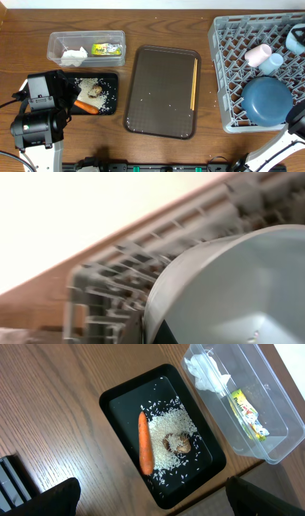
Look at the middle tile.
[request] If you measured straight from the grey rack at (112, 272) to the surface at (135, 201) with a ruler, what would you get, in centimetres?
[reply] That's roughly 16.3 centimetres.
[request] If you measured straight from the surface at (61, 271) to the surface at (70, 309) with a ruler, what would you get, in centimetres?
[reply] That's roughly 30.0 centimetres.
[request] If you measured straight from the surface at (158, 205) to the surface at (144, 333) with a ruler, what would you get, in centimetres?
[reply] That's roughly 35.7 centimetres.
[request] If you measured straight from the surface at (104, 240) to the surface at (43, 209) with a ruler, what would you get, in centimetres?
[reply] That's roughly 16.8 centimetres.
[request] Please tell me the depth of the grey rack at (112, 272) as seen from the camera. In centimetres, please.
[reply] About 38.1 centimetres.
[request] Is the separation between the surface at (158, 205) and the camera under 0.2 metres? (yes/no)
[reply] no
